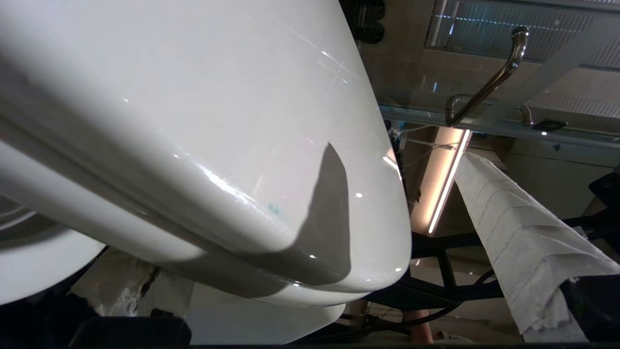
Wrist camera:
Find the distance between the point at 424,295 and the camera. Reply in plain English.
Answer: Roughly 388 mm from the viewpoint.
